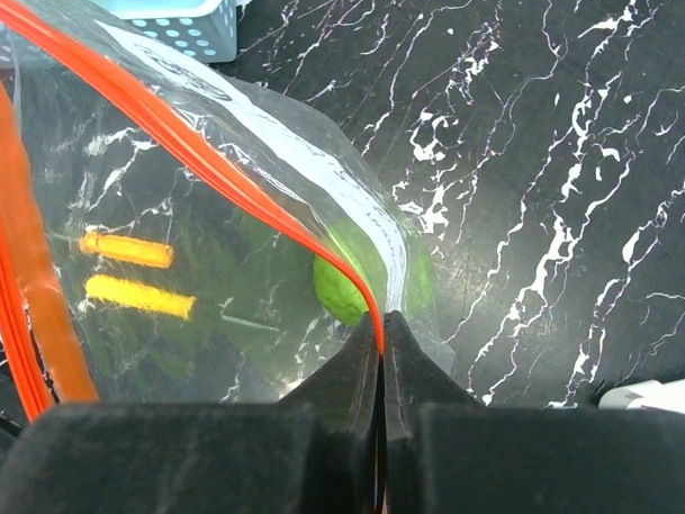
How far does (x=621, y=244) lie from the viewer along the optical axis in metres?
0.371

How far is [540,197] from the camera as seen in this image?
37.7 centimetres

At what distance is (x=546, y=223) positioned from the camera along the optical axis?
1.231ft

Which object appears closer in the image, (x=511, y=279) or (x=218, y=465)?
(x=218, y=465)

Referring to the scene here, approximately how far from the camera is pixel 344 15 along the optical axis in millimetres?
393

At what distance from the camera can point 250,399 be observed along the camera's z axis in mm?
374

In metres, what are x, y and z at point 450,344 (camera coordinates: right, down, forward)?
(0.084, 0.068, 0.373)

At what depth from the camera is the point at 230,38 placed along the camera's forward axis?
359 millimetres

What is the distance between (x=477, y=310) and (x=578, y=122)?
17.5cm

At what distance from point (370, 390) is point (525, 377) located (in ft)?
1.048

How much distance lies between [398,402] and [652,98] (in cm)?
41.4

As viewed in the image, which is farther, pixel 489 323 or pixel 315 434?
pixel 489 323

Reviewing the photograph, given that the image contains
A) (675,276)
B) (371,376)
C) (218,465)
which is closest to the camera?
(218,465)

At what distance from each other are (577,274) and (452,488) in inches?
15.16

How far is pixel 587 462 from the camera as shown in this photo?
3.1cm

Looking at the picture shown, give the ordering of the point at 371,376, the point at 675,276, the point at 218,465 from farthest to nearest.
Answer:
the point at 675,276 → the point at 371,376 → the point at 218,465

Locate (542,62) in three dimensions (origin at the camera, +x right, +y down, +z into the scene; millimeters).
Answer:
(163, -159, 383)

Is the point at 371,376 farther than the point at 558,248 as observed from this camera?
No

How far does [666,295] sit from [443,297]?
7.11 inches

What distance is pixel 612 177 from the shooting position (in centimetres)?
37.5

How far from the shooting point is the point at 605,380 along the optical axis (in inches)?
14.38

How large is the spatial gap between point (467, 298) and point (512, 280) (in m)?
0.039

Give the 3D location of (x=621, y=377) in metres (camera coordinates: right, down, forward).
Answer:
(0.220, 0.095, 0.365)
